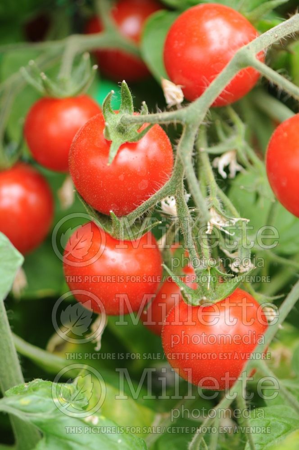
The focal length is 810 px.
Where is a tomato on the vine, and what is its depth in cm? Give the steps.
Position in the image: (122, 170)
Endpoints: (69, 168), (172, 167)
Span in the image = √((172 - 69)² + (168 - 167)²) = 103 px
Real span ≈ 2.7 cm
Distance from the camera = focal length · real span / span in the image = 810 · 2.7 / 103 = 21.2 cm
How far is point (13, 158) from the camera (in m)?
0.31
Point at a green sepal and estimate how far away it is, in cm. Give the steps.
Position in the image: (118, 123)
Endpoints: (110, 163), (125, 81)
Span in the image = √((125 - 110)² + (163 - 81)²) = 83 px
Real span ≈ 2.1 cm
Distance from the camera = focal length · real span / span in the image = 810 · 2.1 / 83 = 20.5 cm
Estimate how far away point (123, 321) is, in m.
0.29
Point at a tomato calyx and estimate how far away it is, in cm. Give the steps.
Position in the image: (207, 285)
Endpoints: (179, 286), (242, 282)
Span in the image = √((242 - 179)² + (286 - 282)²) = 63 px
Real span ≈ 1.6 cm
Distance from the camera = focal length · real span / span in the image = 810 · 1.6 / 63 = 20.6 cm
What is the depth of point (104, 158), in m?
0.21
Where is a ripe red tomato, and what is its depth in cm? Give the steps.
Position in the image: (213, 339)
Endpoints: (170, 363), (262, 310)
Span in the image = √((262 - 170)² + (363 - 310)²) = 106 px
Real span ≈ 2.8 cm
Distance from the camera = focal length · real span / span in the image = 810 · 2.8 / 106 = 21.4 cm
